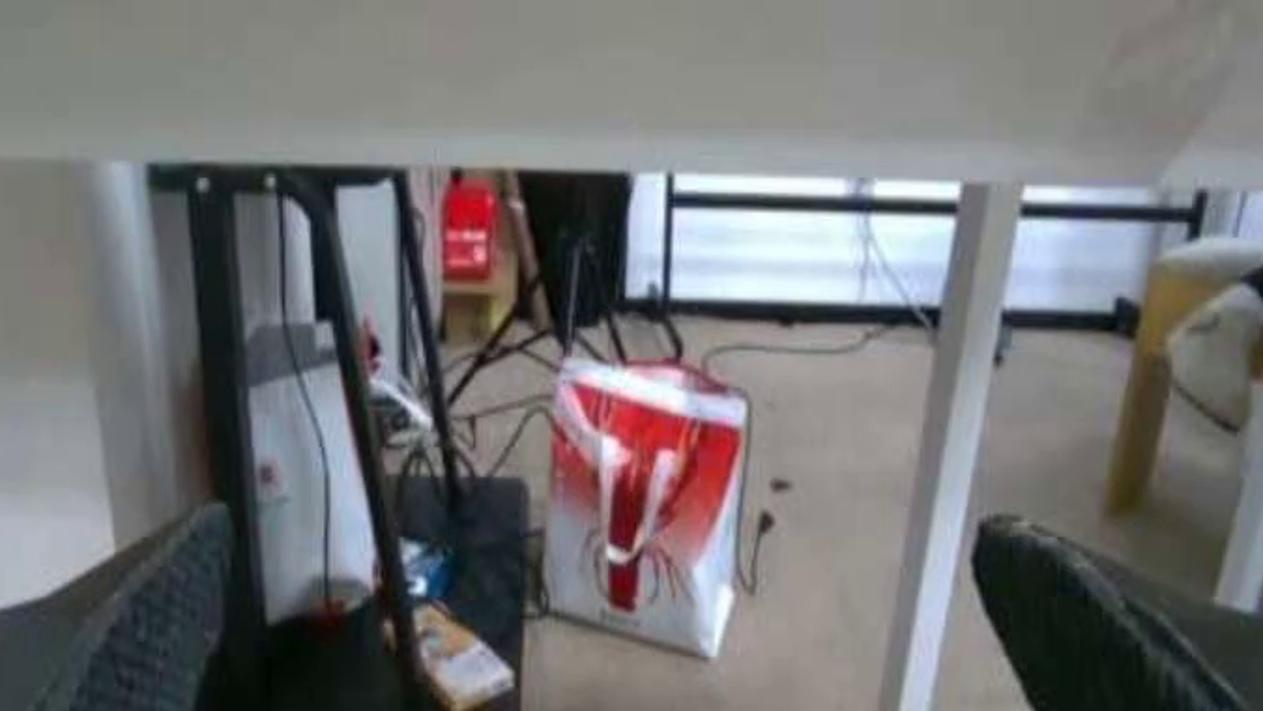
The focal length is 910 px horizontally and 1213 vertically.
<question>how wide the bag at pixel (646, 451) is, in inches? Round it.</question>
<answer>11 in</answer>
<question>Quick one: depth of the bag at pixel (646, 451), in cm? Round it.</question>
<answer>134 cm</answer>
